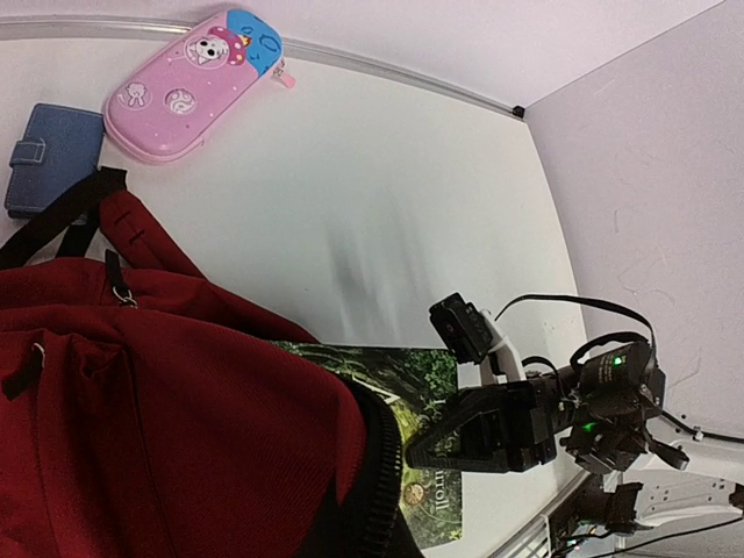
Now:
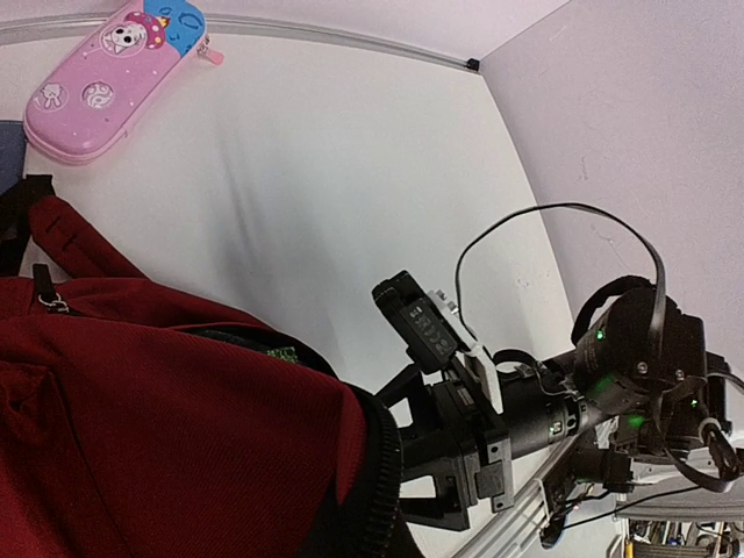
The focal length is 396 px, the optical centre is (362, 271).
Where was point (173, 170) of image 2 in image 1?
[242, 183]
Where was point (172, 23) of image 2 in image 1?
[253, 43]
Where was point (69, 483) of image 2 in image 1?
[124, 463]
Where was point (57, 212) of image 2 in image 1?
[127, 207]
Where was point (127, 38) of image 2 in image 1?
[210, 51]
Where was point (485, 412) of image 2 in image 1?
moved
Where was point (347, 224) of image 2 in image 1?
[396, 254]
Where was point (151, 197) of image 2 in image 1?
[220, 205]
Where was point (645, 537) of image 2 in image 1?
out of view
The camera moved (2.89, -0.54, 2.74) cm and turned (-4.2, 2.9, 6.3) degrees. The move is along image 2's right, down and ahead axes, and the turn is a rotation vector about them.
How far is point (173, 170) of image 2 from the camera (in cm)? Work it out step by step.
Match in image 1: (242, 183)
Lens distortion: too large to triangulate
Depth ≈ 33.4 cm
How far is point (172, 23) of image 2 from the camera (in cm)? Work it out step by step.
Match in image 1: (253, 43)
Lens distortion: too large to triangulate
Depth ≈ 31.2 cm
